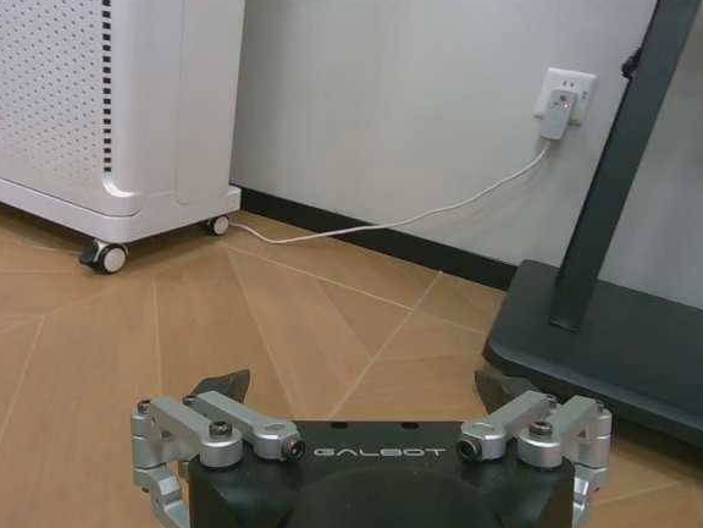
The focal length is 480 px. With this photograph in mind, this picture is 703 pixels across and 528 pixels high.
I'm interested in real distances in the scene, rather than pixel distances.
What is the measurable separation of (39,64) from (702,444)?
99.4cm

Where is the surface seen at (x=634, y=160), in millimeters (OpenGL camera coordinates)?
(366, 134, -626)

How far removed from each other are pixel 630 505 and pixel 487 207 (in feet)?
2.023

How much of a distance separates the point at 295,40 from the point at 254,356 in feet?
2.450

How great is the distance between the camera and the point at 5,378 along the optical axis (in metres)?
0.506

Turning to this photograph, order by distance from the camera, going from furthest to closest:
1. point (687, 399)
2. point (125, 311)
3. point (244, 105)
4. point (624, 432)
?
point (244, 105)
point (125, 311)
point (624, 432)
point (687, 399)

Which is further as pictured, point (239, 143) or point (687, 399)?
point (239, 143)

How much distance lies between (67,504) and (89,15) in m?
0.607

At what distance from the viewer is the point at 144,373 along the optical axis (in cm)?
55.8

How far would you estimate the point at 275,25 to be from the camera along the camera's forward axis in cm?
106.5

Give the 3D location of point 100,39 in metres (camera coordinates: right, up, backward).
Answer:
(-0.343, 0.307, -0.644)

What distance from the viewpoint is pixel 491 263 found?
1.016 metres

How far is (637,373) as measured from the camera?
0.597 metres

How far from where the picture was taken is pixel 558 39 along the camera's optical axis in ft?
2.852

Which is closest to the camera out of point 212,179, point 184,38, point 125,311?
point 125,311

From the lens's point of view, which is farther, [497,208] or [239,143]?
[239,143]

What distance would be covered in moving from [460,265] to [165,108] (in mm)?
656

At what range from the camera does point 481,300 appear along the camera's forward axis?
3.135ft

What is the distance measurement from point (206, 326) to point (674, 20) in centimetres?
72.7

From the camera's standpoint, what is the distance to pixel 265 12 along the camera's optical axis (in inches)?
41.88

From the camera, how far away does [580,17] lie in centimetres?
84.8

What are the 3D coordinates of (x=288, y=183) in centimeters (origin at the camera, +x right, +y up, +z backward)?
(-15.3, 19.3, -115.9)

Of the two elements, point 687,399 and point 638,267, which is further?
point 638,267
